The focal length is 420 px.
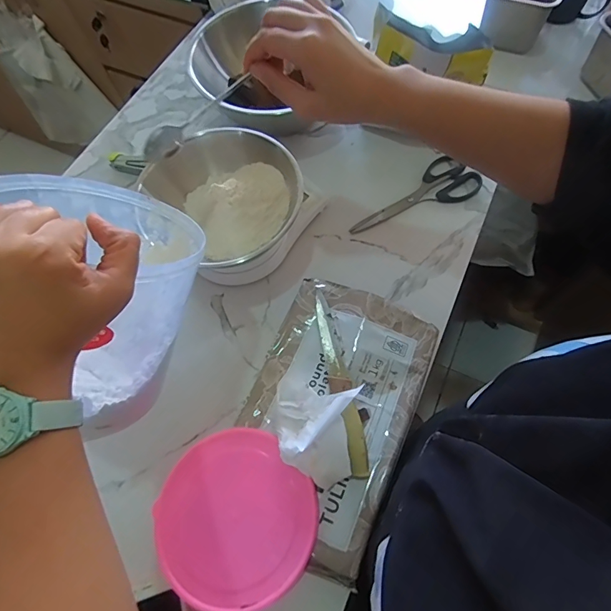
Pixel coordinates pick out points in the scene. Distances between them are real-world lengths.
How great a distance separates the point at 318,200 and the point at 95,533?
45.8cm

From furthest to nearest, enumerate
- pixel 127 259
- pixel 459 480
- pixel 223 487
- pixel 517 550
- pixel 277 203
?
1. pixel 277 203
2. pixel 223 487
3. pixel 127 259
4. pixel 459 480
5. pixel 517 550

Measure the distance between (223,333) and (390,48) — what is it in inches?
16.65

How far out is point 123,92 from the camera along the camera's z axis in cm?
116.1

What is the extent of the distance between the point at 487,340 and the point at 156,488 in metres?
1.12

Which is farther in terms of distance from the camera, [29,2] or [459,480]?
[29,2]

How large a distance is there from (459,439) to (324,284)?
31.3 cm

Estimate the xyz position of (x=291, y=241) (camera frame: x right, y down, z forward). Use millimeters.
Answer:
(-17, -85, 554)

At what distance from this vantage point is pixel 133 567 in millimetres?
443

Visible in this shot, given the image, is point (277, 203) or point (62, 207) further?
point (277, 203)

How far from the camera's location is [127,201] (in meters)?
0.40

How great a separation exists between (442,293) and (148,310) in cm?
34.3

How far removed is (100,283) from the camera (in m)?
0.25

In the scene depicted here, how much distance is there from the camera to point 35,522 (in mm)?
223

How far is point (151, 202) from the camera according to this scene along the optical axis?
0.40m

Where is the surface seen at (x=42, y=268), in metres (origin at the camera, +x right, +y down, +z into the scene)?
(-0.133, -0.020, 0.221)

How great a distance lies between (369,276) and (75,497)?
398mm

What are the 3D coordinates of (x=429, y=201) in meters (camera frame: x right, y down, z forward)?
(0.177, -0.148, 0.582)

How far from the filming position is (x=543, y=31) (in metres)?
0.71

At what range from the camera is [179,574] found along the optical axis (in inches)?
16.54

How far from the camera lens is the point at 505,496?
0.19 meters

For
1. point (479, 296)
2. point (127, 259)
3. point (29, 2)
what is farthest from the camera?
point (479, 296)

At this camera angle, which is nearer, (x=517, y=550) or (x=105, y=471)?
(x=517, y=550)
